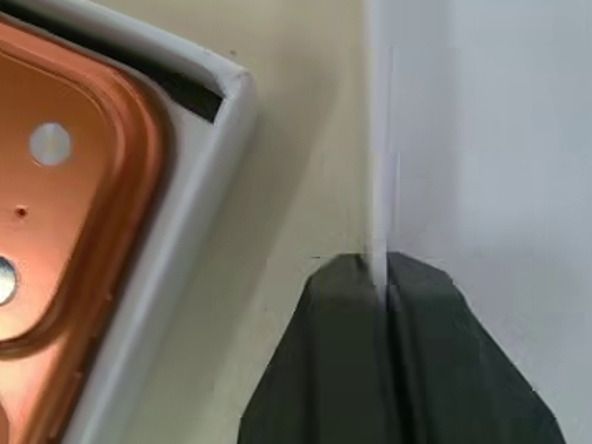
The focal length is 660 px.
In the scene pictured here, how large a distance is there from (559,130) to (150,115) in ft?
0.21

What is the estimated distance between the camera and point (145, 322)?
97 mm

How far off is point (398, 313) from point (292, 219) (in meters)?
0.04

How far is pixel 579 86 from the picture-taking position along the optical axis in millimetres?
104

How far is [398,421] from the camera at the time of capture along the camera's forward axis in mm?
63

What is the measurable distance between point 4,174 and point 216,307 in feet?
0.12

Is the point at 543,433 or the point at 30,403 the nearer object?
the point at 543,433

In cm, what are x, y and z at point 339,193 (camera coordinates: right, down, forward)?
(0.7, -0.5, 10.9)

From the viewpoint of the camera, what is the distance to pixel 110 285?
9.3 centimetres

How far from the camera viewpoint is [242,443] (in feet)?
0.21

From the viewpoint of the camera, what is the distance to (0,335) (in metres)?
0.09

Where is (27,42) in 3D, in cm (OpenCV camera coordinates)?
(-3.8, -2.5, 9.3)

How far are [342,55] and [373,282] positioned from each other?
46 mm

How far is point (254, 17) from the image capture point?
0.11 metres

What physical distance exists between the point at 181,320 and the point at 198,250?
1.2 cm

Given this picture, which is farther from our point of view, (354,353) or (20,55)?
(20,55)

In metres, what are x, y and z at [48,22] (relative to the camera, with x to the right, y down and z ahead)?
(-0.038, -0.031, 0.102)

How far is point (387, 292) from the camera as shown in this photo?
3.11 inches

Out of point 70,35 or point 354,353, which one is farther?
point 70,35

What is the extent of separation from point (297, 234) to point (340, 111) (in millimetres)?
22

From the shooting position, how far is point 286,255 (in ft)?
0.35
